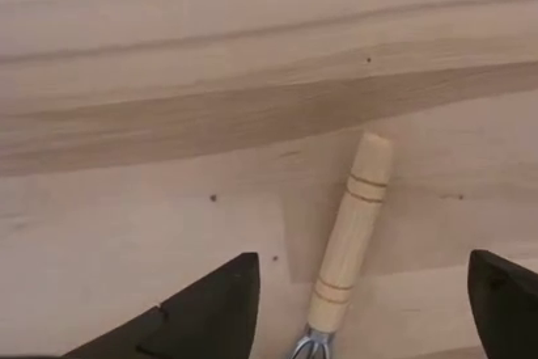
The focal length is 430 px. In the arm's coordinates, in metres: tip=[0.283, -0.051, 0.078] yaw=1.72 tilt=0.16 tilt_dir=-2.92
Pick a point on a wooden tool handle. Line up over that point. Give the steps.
Wooden tool handle: at (369, 176)
Spot straight below the gripper: (352, 202)
Gap right in the picture ≈ 0.007 m
Gap up in the picture ≈ 0.012 m
Picture right, in the arm's axes = (cos(yaw), sin(yaw)) = (cos(1.72), sin(1.72)) = (-0.149, 0.989)
Picture up, in the arm's axes = (-sin(yaw), cos(yaw)) = (-0.989, -0.149)
Move = gap right × picture right + gap up × picture up = 0.007 × (-0.149, 0.989) + 0.012 × (-0.989, -0.149) = (-0.013, 0.005) m
Goal = tip + move = (0.283, -0.051) + (-0.013, 0.005) = (0.270, -0.046) m
Length of the move = √((-0.013)² + 0.005²) = 0.014 m
Lined up already (within 0.02 m)? 0.014 < 0.02, so yes
